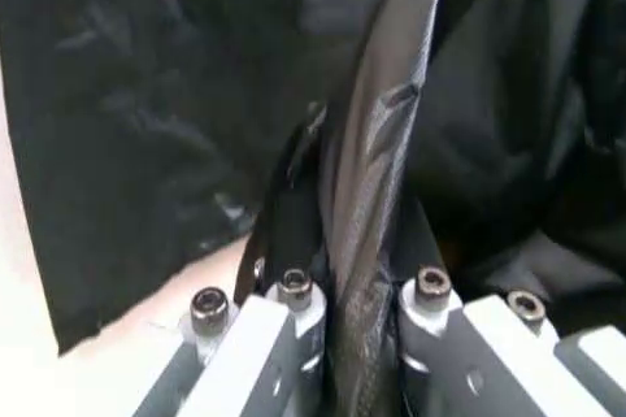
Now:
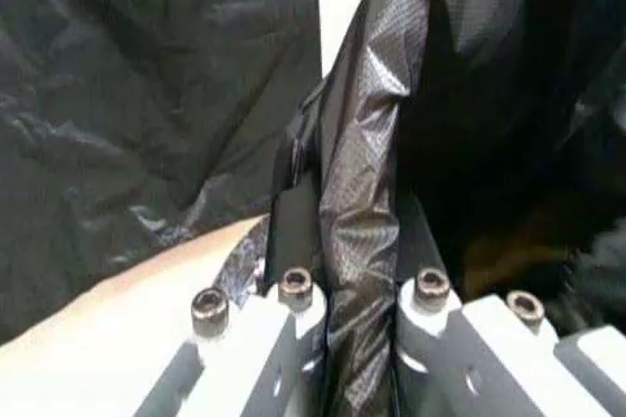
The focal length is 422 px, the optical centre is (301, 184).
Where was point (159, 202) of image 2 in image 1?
[240, 192]
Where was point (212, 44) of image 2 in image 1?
[303, 48]
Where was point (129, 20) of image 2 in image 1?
[233, 22]
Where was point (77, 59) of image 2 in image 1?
[184, 57]
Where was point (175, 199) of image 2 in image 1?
[254, 190]
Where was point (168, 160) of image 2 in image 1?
[251, 154]
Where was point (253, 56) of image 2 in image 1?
[336, 60]
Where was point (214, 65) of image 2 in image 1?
[302, 68]
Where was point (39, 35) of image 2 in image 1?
[156, 35]
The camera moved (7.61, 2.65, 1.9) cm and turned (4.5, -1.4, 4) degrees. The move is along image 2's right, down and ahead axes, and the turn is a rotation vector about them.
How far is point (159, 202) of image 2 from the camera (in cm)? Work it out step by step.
In image 1: (240, 192)
Lens distortion: small
With the camera's turn undone = (240, 192) rotated by (-4.5, 1.4, -4) degrees = (252, 229)
Shift in x = 252 − 159 = 93 px
Pixels from centre = 252 − 301 = -49 px
Depth = (focal length × move right − pixels from centre × move ahead) / shift = (422 × 7.61 − (-49) × 1.9) / 93 = (3211.42 − (-93.1)) / 93 = 3304.52 / 93 = 35.5 cm
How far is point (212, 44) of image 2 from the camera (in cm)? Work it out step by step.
In image 1: (303, 48)
Lens distortion: small, but non-square pixels can throw off triangulation
Depth ≈ 33.5 cm
